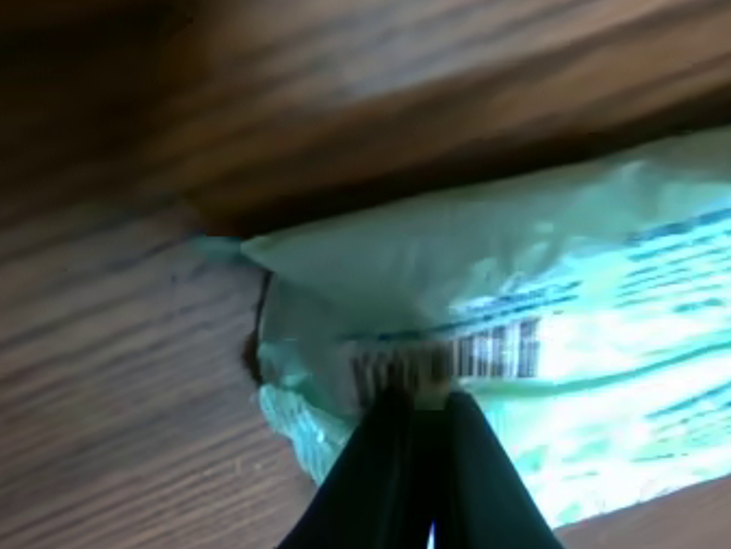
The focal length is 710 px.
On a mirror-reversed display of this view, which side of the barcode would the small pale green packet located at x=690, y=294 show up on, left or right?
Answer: Left
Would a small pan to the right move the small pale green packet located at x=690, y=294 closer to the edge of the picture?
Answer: No
